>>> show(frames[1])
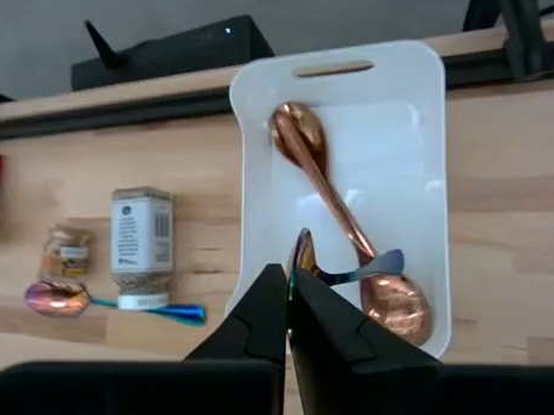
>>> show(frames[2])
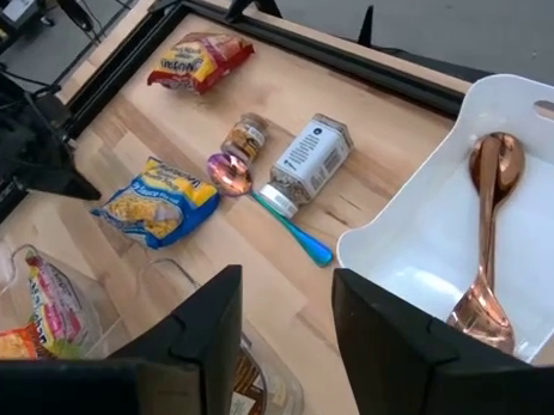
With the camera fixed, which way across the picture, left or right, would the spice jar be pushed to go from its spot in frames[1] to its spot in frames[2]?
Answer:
Right.
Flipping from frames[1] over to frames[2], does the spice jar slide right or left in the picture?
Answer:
Right.
